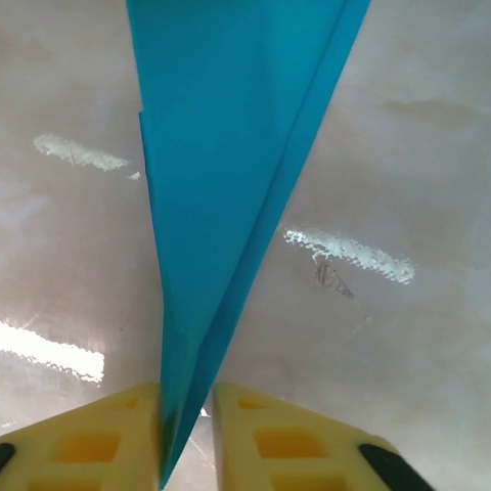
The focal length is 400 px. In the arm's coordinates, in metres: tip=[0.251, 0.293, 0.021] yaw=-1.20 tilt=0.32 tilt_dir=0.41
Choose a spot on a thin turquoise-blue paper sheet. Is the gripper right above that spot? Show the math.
Thin turquoise-blue paper sheet: pixel (239, 76)
Spot straight below the gripper: (189, 385)
Gap right in the picture ≈ 0.012 m
Gap up in the picture ≈ 0.075 m
Picture right, in the arm's axes = (cos(yaw), sin(yaw)) = (cos(-1.20), sin(-1.20)) = (0.362, -0.932)
Picture up, in the arm's axes = (-sin(yaw), cos(yaw)) = (0.932, 0.362)
Move = gap right × picture right + gap up × picture up = 0.012 × (0.362, -0.932) + 0.075 × (0.932, 0.362) = (0.074, 0.016) m
New position = tip + move = (0.251, 0.293) + (0.074, 0.016) = (0.325, 0.309) m
Length of the move = √(0.074² + 0.016²) = 0.076 m
Lined up (within 0.02 m)? 0.076 ≥ 0.02, so no
